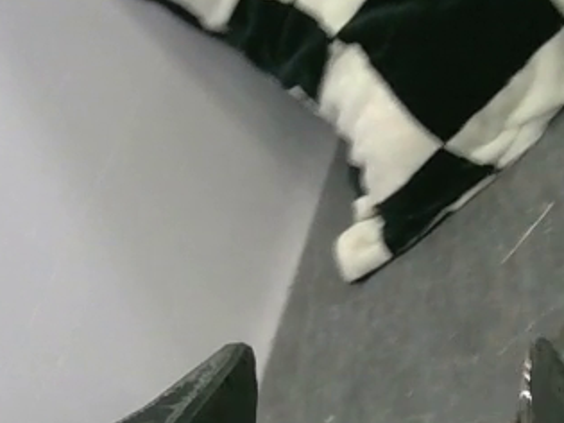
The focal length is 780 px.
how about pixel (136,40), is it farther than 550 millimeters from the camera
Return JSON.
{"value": true}
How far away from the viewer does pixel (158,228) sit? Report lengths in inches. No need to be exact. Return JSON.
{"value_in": 33}
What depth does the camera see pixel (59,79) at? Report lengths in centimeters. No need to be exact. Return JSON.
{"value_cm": 80}
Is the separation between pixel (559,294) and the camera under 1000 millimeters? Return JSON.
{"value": true}
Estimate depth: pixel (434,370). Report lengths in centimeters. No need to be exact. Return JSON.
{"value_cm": 65}
